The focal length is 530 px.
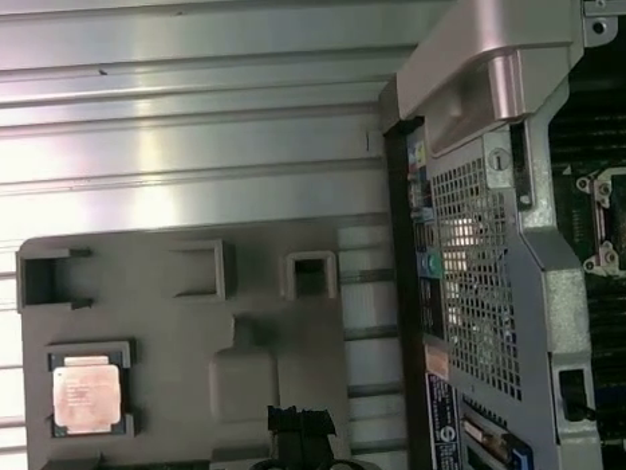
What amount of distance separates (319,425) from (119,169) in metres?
0.27

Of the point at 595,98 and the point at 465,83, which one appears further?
the point at 595,98

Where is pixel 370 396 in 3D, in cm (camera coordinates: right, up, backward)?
(4.0, -11.2, -37.5)

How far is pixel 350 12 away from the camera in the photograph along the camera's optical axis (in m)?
0.38

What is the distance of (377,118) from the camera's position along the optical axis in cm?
38.1

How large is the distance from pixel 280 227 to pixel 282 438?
233mm

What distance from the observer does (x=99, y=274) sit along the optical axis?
349 millimetres

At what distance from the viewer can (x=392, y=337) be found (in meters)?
0.38

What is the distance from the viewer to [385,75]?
1.255ft

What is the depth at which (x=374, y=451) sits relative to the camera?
0.37m

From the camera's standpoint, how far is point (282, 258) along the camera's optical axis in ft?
1.20

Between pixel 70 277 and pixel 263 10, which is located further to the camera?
pixel 263 10

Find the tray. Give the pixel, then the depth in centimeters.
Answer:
[162,331], 35.2 centimeters

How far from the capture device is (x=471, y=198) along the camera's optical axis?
274 millimetres

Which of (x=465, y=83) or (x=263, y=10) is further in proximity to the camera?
(x=263, y=10)

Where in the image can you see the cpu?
(87, 391)

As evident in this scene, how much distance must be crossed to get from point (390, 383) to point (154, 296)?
174 millimetres

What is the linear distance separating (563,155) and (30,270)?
36.0cm

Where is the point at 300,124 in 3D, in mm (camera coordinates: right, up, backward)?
(-9, 78, -374)
